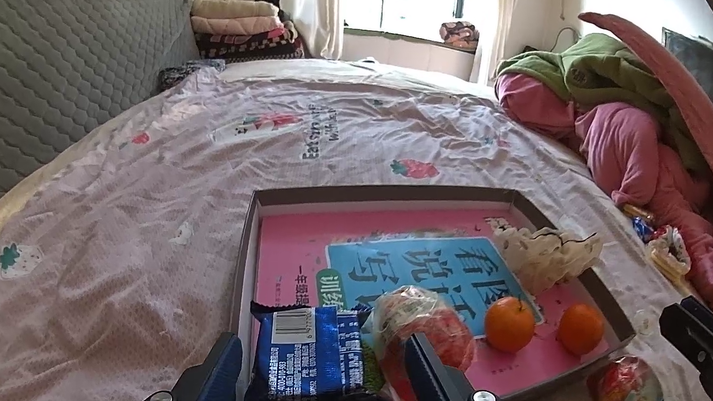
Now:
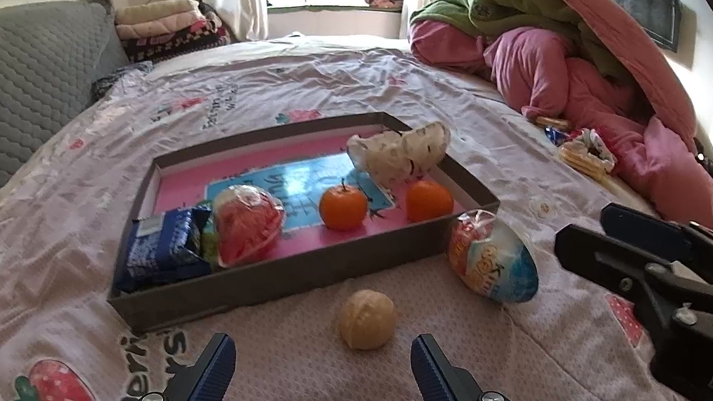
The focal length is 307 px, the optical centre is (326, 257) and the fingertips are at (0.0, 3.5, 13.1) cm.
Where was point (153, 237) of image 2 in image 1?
[304, 353]
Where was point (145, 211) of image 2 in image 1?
[249, 270]
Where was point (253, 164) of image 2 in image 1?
[379, 226]
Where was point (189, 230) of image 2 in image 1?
[362, 354]
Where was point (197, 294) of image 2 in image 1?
out of view
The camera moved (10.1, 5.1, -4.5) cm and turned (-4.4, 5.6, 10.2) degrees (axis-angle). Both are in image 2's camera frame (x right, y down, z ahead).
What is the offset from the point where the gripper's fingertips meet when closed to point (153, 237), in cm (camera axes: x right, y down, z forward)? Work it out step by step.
Same point in image 1: (304, 353)
Lens distortion: too large to triangulate
Depth ≈ 18.6 cm
Right of the camera ≈ -11.8 cm
Down from the camera ≈ -1.4 cm
Offset = (right, down, depth) − fingertips = (-11.8, -1.4, 18.6) − (0.0, 3.5, 13.1) = (-11.8, -4.9, 5.5) cm
Would the fingertips close on that exact spot? no
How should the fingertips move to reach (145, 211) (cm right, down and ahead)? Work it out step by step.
Same point in image 1: (249, 270)
Lens distortion: too large to triangulate
Depth ≈ 26.5 cm
Right of the camera ≈ -18.0 cm
Down from the camera ≈ -4.6 cm
Offset = (right, down, depth) − fingertips = (-18.0, -4.6, 26.5) − (0.0, 3.5, 13.1) = (-18.0, -8.1, 13.4) cm
Would the fingertips close on that exact spot? no
